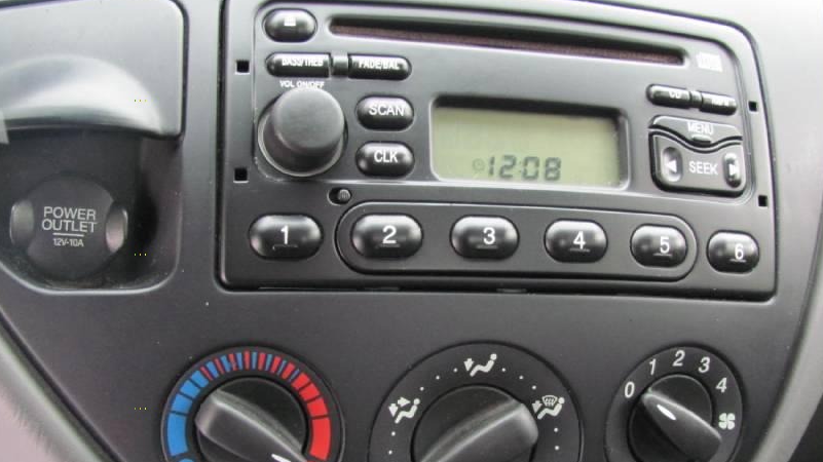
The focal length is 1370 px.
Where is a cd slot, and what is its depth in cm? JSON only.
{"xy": [503, 39], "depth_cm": 47.4}
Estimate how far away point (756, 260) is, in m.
0.485
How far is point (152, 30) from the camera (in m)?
0.445
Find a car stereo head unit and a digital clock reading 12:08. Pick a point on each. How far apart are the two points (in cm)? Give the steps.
Car stereo head unit: at (489, 150), depth ≈ 46.2 cm
Digital clock reading 12:08: at (525, 148), depth ≈ 46.6 cm
Offset across the image ≈ 1.2 cm
Depth offset = 46.6 - 46.2 = 0.4 cm
Straight-line distance = √(offset across the image² + depth offset²) = √(1.2² + 0.4²) = 1.3 cm
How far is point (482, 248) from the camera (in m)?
0.448
